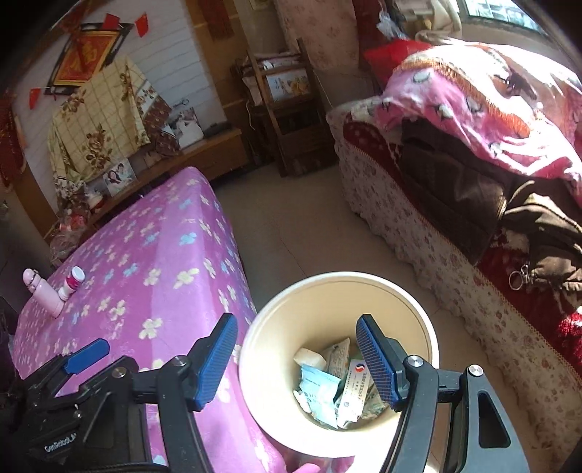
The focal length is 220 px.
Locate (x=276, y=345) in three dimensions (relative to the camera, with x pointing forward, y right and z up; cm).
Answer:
(35.7, -3.0, -15.1)

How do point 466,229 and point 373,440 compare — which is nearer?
point 373,440

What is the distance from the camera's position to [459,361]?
18.00 inches

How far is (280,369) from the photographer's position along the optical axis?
0.38 meters

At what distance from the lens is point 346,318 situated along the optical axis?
15.89 inches

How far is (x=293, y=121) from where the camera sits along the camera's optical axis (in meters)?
1.28

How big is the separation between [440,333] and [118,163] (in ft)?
6.74

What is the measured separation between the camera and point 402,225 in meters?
0.60

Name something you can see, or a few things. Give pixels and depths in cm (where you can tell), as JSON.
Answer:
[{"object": "light-blue snack packet", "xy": [317, 388], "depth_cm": 34.3}, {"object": "white foam block", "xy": [310, 358], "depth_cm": 39.7}, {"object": "small white-capped pink bottle", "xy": [72, 282]}, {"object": "round cream-coloured waste bin", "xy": [431, 338], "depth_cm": 23.1}]

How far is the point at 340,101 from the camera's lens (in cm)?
120.7

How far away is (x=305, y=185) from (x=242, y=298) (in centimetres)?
96.8

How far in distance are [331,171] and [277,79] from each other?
2.280ft

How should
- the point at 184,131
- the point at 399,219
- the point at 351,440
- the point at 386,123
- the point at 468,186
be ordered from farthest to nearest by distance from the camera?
the point at 184,131
the point at 399,219
the point at 386,123
the point at 468,186
the point at 351,440

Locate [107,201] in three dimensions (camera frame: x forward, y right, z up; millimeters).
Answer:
(1186, -1391, 414)

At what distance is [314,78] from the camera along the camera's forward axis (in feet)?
3.48

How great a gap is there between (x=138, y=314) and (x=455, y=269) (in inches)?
25.10

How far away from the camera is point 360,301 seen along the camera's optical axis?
352 millimetres

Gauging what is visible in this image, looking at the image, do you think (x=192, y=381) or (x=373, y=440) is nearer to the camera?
(x=192, y=381)
